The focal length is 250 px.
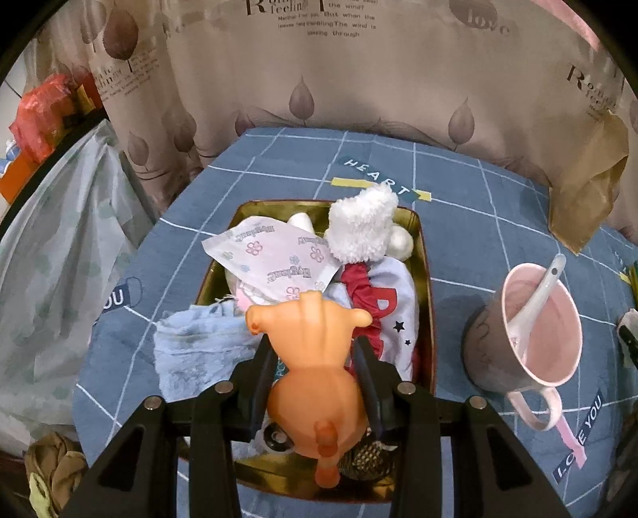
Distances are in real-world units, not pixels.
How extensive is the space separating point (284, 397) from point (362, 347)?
0.039 m

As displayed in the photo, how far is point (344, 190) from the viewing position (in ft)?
0.997

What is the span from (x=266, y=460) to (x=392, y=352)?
0.423 ft

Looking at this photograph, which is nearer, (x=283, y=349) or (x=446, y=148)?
(x=283, y=349)

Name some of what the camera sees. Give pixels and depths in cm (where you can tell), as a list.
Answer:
- flowered packet [275,255]: 19.0 cm
- white spoon [526,317]
- orange rubber pig toy [315,375]: 9.2 cm
- fluffy white sock [363,227]: 17.4 cm
- light blue cloth [195,351]: 12.8 cm
- gold tray [423,255]: 18.6 cm

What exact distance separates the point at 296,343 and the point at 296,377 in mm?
14

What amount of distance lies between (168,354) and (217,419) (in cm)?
9.1

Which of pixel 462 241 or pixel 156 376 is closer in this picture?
pixel 156 376

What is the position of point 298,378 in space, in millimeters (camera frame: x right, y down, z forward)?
(-7, 42, 92)

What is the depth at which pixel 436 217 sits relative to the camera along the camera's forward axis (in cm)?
26.8

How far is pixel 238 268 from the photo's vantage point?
0.588 feet

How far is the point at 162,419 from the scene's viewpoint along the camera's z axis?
5.7 centimetres

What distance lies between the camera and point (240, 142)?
15.57 inches

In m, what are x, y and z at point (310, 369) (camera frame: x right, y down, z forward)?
(-0.002, 0.039, 0.094)

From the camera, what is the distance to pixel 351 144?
1.204 ft

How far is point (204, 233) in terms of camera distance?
27.9cm

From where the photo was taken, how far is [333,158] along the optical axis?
1.139 feet

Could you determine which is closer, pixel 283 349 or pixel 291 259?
pixel 283 349
